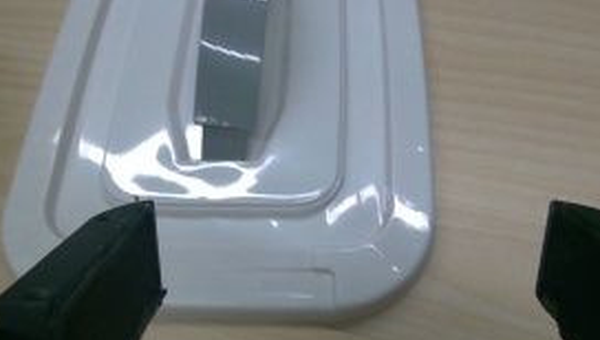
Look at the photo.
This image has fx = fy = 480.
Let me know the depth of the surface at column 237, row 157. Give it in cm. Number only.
19.5

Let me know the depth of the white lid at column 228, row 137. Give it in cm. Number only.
19.7

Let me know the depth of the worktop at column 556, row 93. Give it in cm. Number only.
21.6

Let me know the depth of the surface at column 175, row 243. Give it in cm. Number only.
18.3

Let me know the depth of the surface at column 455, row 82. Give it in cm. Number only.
22.2

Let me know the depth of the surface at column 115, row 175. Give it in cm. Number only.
19.8

